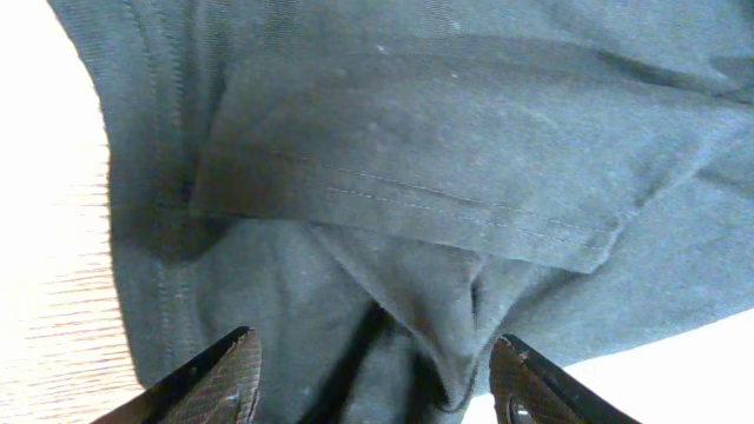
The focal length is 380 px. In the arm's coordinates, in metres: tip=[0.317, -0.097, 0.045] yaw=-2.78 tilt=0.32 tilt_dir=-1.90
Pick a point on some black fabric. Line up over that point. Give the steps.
Black fabric: pixel (422, 176)
Where the gripper would land: (347, 274)
Offset right in the image ≈ 0.028 m
Offset up in the image ≈ 0.037 m
Image right, in the arm's axes = (cos(yaw), sin(yaw)) = (cos(-2.78), sin(-2.78)) = (-0.935, -0.354)
Image up, in the arm's axes = (-sin(yaw), cos(yaw)) = (0.354, -0.935)
Move = offset right × image right + offset up × image up = 0.028 × (-0.935, -0.354) + 0.037 × (0.354, -0.935) = (-0.013, -0.045) m
Goal = tip + move = (0.317, -0.097) + (-0.013, -0.045) = (0.304, -0.142) m
Distance to move = √((-0.013)² + (-0.045)²) = 0.047 m
Lined up already (within 0.02 m)? 0.047 ≥ 0.02, so no
